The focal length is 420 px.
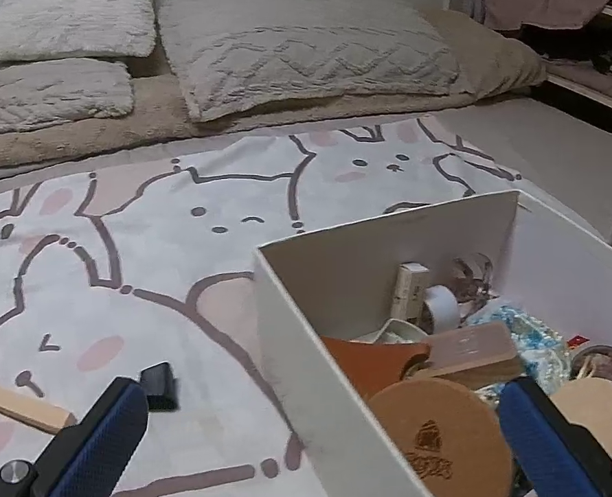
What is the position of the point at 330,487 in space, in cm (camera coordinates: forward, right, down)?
(22.7, 1.4, 14.5)

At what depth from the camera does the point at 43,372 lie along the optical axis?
0.957 ft

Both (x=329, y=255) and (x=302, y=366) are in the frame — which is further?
(x=329, y=255)

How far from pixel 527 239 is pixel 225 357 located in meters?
0.291

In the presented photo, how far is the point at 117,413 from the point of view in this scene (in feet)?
0.295

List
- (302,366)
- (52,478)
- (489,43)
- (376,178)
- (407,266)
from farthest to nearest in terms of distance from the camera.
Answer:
1. (489,43)
2. (376,178)
3. (407,266)
4. (302,366)
5. (52,478)

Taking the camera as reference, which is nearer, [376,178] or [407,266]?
[407,266]

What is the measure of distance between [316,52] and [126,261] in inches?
23.78

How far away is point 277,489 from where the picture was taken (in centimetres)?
23.4

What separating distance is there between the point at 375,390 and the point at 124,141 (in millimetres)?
624

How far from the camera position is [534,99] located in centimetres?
107.4

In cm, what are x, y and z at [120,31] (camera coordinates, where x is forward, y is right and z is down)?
(71.7, -37.8, -44.2)

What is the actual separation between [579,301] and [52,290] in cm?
50.0

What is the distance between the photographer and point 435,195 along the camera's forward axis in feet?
1.870

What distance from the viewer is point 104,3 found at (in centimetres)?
69.4

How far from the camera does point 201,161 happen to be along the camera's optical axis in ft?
1.973

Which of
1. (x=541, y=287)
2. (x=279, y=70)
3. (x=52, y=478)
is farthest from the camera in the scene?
(x=279, y=70)

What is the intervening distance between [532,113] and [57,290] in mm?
1100

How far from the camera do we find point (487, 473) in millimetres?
165

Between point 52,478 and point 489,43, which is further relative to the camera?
point 489,43

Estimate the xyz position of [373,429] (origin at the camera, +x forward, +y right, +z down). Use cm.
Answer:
(15.7, 2.7, 7.2)

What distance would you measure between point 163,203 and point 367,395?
373 millimetres

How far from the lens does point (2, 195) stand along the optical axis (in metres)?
0.500
